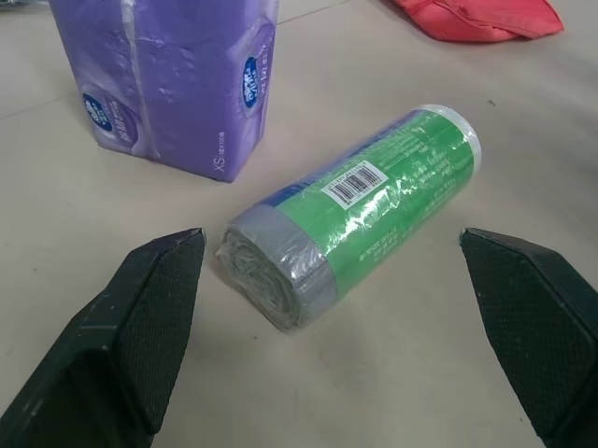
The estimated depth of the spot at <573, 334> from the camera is 0.061 meters.
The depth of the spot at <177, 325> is 0.079 meters.
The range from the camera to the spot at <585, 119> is 0.286 meters.
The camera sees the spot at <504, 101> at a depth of 0.291 meters.
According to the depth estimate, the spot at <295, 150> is 0.215 meters from the camera.
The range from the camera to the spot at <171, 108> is 0.171 meters.
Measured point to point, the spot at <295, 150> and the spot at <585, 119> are 0.242 meters apart.
